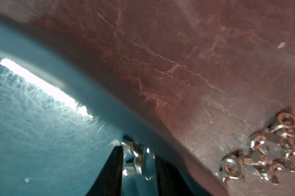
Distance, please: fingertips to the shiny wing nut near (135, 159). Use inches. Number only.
1.0
